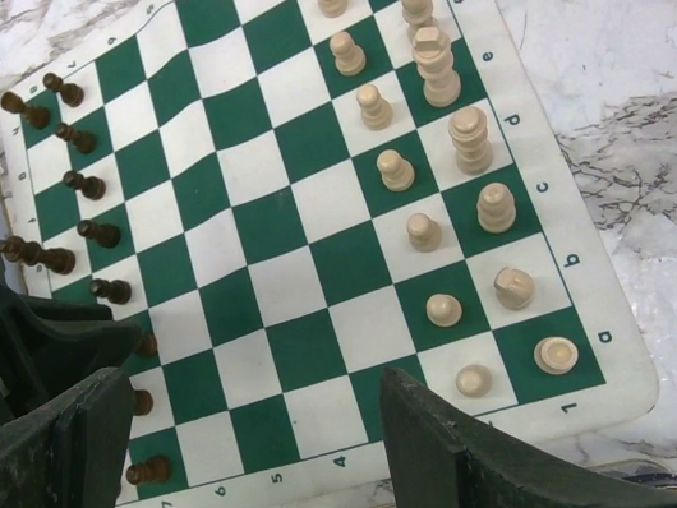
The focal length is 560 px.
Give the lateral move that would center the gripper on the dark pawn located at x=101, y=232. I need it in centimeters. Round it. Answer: 10 cm to the left
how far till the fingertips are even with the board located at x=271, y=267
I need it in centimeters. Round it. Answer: 14 cm
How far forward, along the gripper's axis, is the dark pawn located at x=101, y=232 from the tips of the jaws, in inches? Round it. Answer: 7 in
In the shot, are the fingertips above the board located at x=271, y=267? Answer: no
